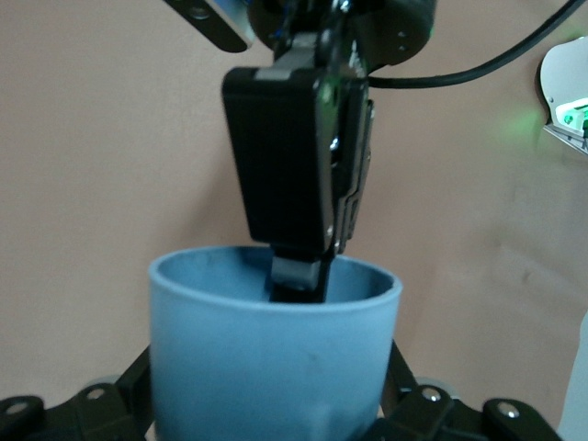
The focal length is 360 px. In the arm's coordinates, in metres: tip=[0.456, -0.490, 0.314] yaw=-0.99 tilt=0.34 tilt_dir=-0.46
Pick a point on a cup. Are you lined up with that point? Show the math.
Cup: at (274, 354)
Spot straight below the gripper: (274, 359)
Error right in the image ≈ -0.017 m
Error up in the image ≈ 0.023 m
Image right, in the arm's axes = (cos(yaw), sin(yaw)) = (cos(-0.99), sin(-0.99)) = (0.549, -0.836)
Image up, in the arm's axes = (-sin(yaw), cos(yaw)) = (0.836, 0.549)
Move = error right × image right + error up × image up = -0.017 × (0.549, -0.836) + 0.023 × (0.836, 0.549) = (0.010, 0.027) m
New position = tip + move = (0.456, -0.490) + (0.010, 0.027) = (0.466, -0.463) m
Length of the move = √(0.010² + 0.027²) = 0.029 m
Lined up (within 0.02 m)? 0.029 ≥ 0.02, so no
